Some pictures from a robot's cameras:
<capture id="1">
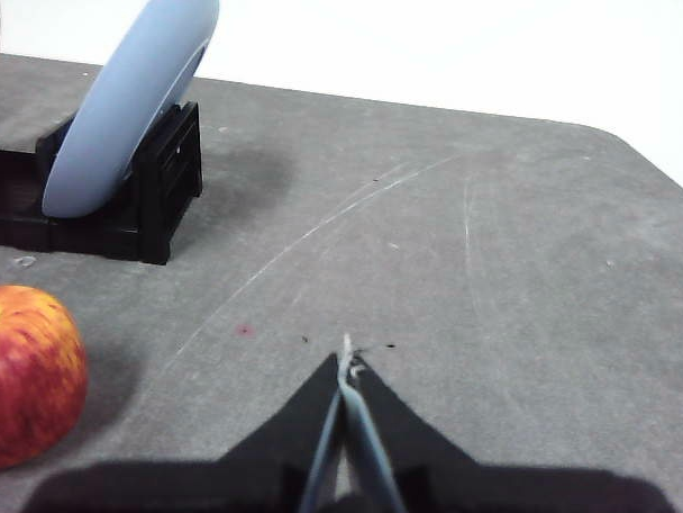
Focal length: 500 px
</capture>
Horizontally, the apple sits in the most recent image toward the left.
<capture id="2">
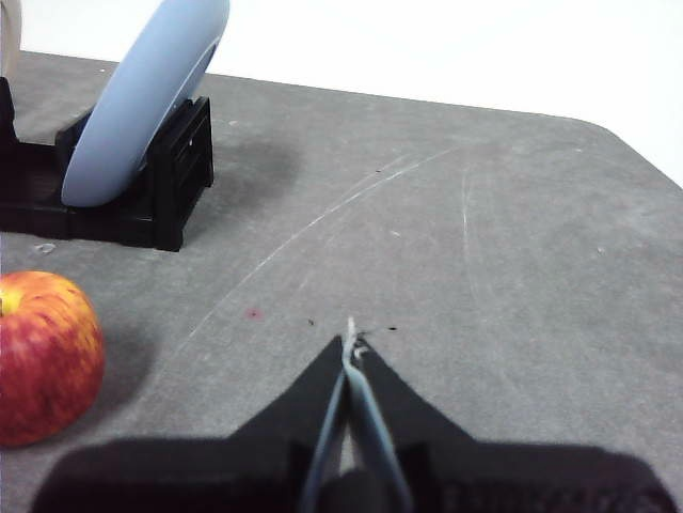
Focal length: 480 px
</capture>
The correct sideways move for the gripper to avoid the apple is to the right.
